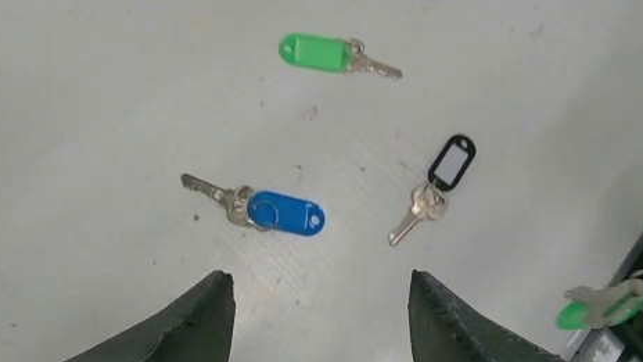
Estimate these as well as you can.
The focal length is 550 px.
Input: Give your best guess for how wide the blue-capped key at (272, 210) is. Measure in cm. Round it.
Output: Approximately 2 centimetres.
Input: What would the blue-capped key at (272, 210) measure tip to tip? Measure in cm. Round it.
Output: Best guess, 5 centimetres.
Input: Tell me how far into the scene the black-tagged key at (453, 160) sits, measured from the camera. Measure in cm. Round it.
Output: Close to 38 centimetres.
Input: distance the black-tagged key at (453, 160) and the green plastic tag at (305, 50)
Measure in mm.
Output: Close to 127 millimetres.
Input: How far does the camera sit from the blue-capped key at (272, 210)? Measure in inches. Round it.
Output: I'd say 13 inches.
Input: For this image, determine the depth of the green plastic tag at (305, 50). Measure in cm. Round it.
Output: Maybe 37 centimetres.
